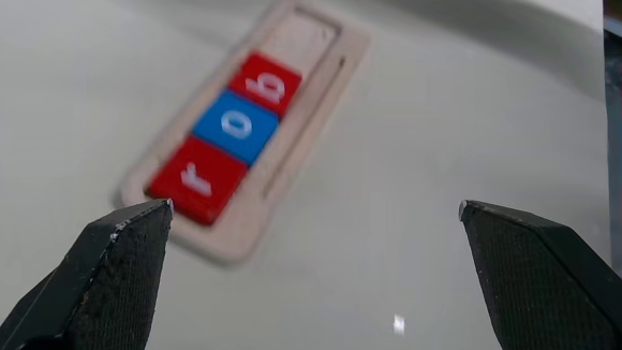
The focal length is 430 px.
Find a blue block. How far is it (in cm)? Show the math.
Location: (237, 126)
Edges: (208, 109), (266, 142)
Apparent span = sqrt((266 - 208)^2 + (142 - 109)^2) = 67 px
Physical span ≈ 3.1 cm
Depth = focal length * physical span / apparent span = 430 * 3.1 / 67 = 19.9 cm
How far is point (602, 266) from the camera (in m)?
0.067
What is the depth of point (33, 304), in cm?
6.1
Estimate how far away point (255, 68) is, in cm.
21.8
